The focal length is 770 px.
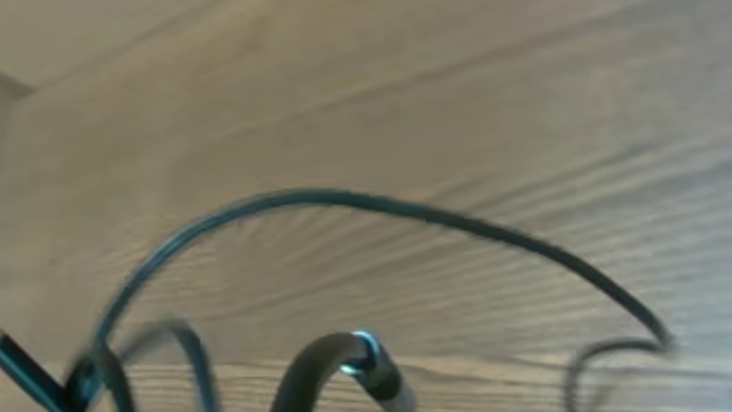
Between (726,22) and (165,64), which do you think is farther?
(165,64)

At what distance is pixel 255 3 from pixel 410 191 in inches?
11.91

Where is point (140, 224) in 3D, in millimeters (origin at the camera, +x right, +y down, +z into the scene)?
(-225, 18, 736)

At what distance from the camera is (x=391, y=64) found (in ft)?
1.971

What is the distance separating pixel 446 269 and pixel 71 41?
59.6cm

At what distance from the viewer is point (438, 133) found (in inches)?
21.65

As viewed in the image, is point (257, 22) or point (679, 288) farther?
point (257, 22)

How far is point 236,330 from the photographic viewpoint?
605 millimetres

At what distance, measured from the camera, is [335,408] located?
520 millimetres

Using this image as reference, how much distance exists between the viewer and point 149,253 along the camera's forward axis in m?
0.713

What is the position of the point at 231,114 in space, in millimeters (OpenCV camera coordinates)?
(-126, -85, 706)

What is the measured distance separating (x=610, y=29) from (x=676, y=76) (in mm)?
57

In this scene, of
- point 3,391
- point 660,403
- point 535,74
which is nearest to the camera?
point 660,403

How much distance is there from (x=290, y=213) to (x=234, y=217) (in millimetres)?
57

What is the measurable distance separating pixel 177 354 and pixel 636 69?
1.357 ft

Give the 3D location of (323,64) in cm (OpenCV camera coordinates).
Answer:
(-3.8, -11.7, 64.9)

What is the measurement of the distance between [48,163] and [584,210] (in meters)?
0.681

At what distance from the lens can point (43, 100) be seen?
972mm

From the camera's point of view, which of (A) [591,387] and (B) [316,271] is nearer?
(A) [591,387]

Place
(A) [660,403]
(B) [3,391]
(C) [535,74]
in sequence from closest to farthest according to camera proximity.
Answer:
(A) [660,403] < (C) [535,74] < (B) [3,391]

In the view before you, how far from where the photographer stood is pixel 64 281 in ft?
2.599

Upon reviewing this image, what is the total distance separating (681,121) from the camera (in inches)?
17.69

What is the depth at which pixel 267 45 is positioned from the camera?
27.87 inches
